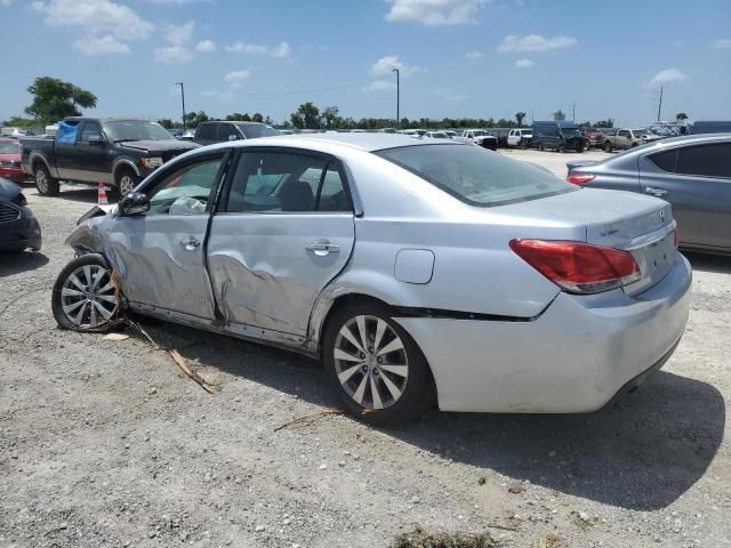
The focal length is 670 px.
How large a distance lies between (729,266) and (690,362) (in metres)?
3.61

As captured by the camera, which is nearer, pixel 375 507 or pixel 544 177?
pixel 375 507

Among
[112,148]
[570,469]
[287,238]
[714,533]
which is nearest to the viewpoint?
[714,533]

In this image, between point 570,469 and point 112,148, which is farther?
point 112,148

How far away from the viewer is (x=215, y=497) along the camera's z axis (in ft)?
10.2

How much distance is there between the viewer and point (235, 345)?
507 cm

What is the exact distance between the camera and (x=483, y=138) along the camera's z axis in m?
43.7

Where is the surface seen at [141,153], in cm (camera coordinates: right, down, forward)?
(-435, -233, 1291)

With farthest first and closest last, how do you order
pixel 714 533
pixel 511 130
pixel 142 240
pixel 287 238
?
pixel 511 130, pixel 142 240, pixel 287 238, pixel 714 533

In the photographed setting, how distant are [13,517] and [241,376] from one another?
5.73 feet

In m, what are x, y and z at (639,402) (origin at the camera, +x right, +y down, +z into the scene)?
(1.64, 0.77, 3.99)

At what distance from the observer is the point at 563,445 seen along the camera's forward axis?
11.5 feet

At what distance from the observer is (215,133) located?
56.4ft

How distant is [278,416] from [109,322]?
205 cm

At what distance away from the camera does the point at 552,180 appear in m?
4.27

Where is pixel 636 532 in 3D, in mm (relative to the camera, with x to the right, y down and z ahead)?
(1133, 1081, 2787)

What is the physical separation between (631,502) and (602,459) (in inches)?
14.8

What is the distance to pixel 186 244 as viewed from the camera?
4445mm

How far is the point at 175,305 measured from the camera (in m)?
4.67

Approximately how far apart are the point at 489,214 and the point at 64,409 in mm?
2791

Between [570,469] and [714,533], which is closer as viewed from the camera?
[714,533]

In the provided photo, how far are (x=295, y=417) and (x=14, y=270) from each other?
554cm

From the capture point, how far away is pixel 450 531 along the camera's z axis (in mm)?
2818
